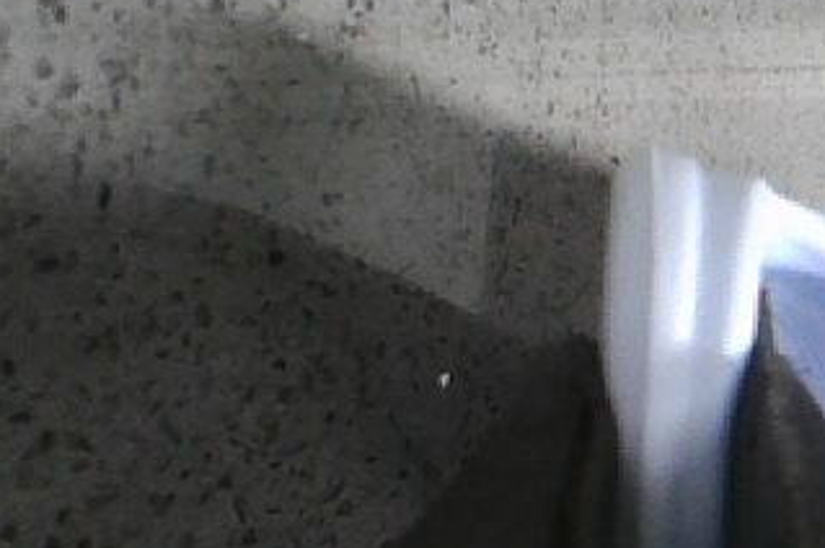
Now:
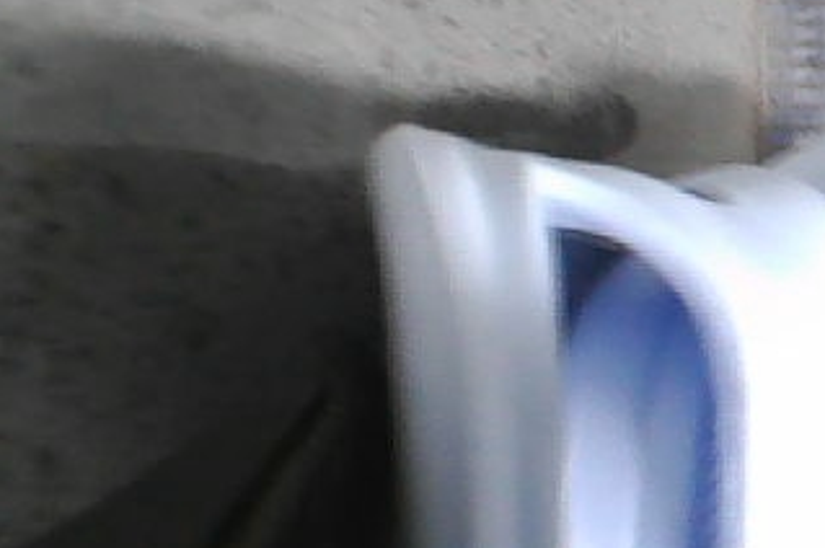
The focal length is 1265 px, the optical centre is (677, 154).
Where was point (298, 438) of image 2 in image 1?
on the gripper
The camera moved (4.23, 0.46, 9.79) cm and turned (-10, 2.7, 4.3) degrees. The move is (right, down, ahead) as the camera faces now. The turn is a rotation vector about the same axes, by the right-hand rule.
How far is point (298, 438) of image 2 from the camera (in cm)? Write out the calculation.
In image 1: it moves with the camera, so can't triangulate
Estimated depth ≈ 9.6 cm
